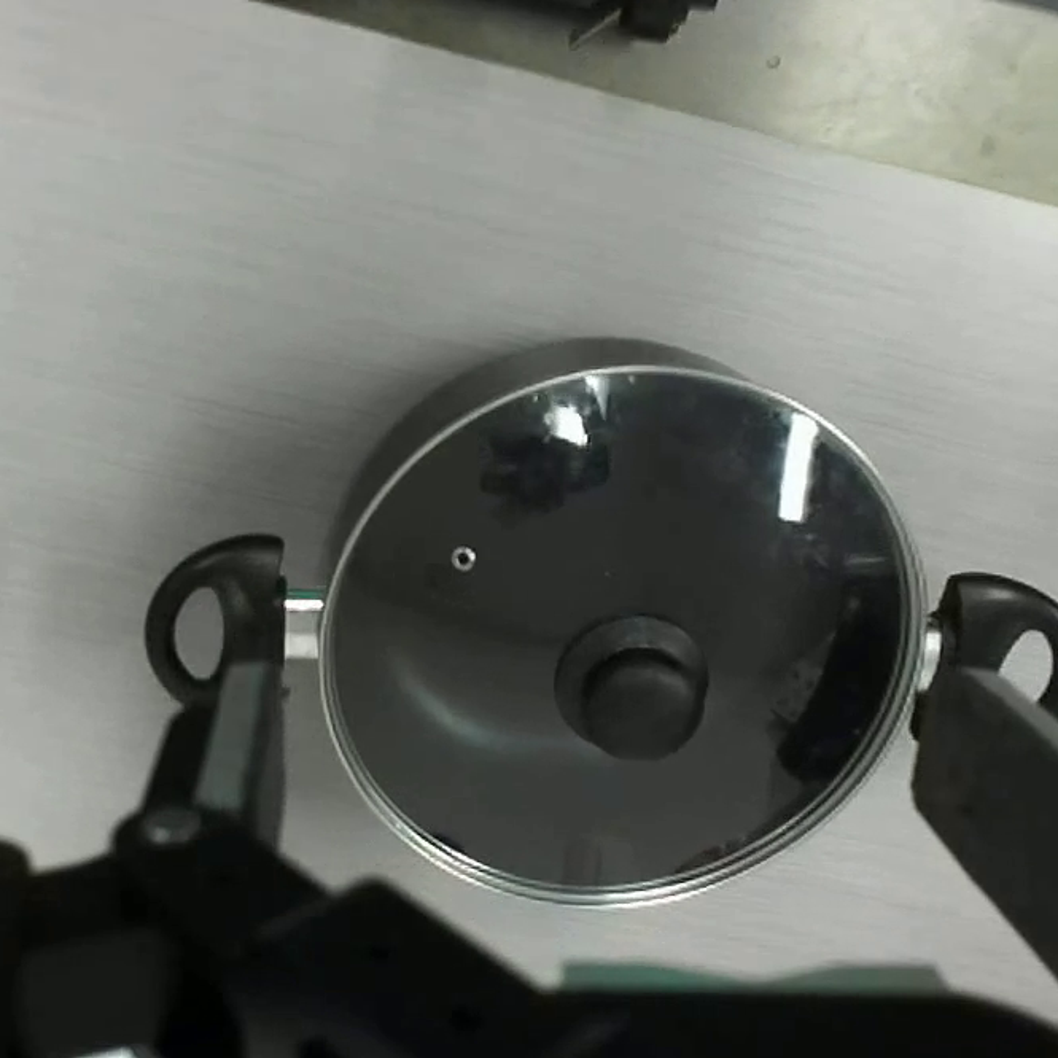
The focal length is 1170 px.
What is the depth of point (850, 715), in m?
0.499
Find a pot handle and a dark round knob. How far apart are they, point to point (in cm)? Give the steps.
Pot handle: at (237, 567), depth ~ 48.3 cm
Dark round knob: at (634, 670), depth ~ 46.0 cm
Offset in the image plane ~ 16.4 cm
Depth offset = 48.3 - 46.0 = 2.3 cm
Distance = sqrt(offset in the image plane**2 + depth offset**2) = sqrt(16.4**2 + 2.3**2) = 16.6 cm
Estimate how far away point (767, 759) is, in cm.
51.6
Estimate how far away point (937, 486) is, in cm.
57.3
